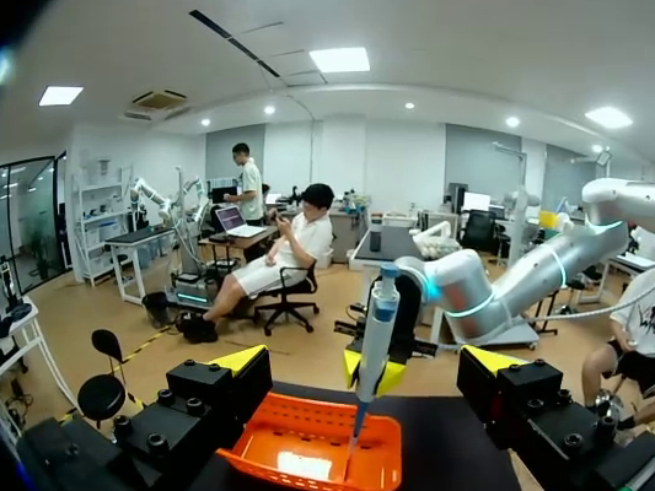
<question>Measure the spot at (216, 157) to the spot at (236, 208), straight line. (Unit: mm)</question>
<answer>Best guess: 3787 mm.</answer>
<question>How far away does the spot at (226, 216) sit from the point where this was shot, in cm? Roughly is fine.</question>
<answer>I'd estimate 237 cm.</answer>
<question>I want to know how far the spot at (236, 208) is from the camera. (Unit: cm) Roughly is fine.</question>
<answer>256 cm or so.</answer>
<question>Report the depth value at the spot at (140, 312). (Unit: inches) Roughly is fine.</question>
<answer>The camera is 88 in from the spot at (140, 312).</answer>
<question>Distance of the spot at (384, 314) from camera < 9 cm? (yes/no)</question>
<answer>No</answer>
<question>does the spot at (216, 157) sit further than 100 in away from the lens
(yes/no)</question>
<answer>Yes</answer>
